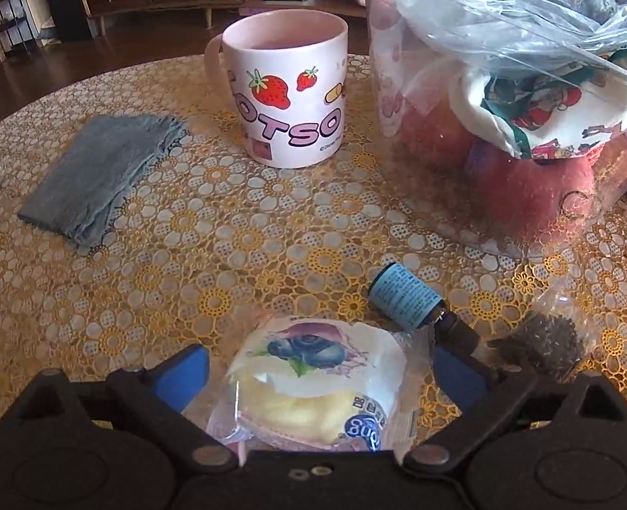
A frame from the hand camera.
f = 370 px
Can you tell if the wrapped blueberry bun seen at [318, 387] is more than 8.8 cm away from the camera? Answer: yes
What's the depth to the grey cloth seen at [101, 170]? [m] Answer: approximately 0.261 m
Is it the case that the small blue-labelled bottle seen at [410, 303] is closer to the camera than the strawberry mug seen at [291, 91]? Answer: yes
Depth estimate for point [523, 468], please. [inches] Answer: approximately 1.8 in
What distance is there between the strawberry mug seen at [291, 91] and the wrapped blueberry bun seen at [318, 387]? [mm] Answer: approximately 166 mm
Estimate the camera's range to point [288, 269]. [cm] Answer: approximately 21.5 cm
